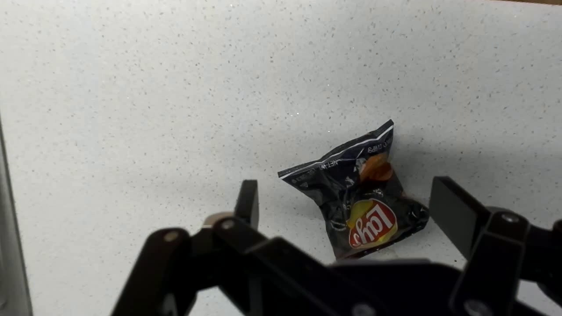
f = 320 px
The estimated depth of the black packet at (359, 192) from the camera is 0.340 metres.
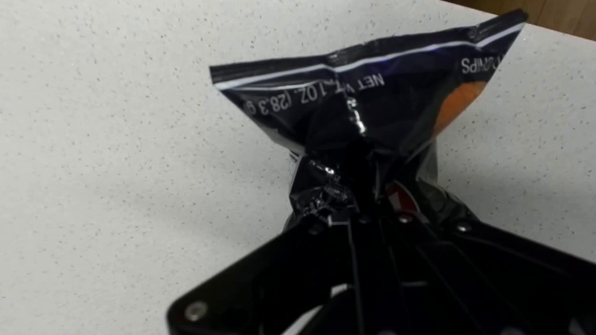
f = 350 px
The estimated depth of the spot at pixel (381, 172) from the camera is 0.136 metres.
